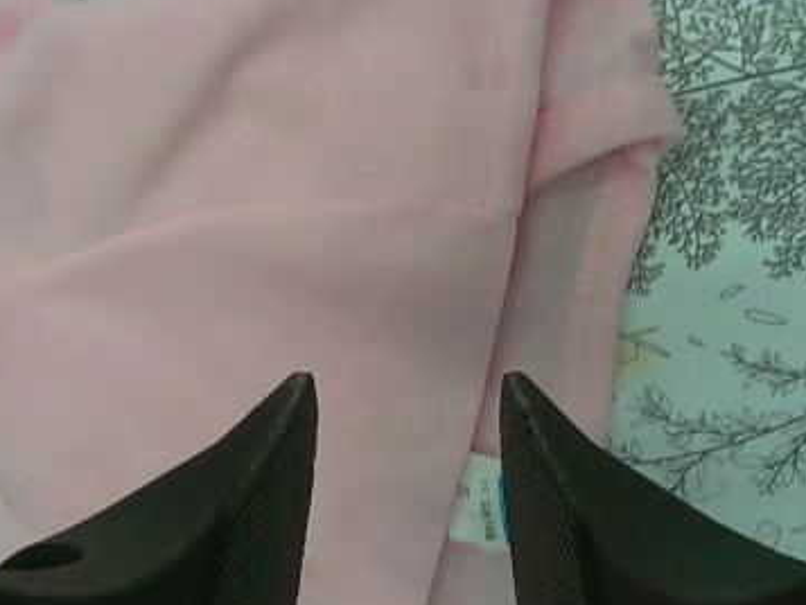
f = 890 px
<question>how far till the fingertips are even with the pink cloth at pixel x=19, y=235
Report lengths in cm. Just the number.</question>
<answer>9</answer>
<question>Is the pink cloth on the left or right of the gripper as seen in the photo?</question>
<answer>left</answer>
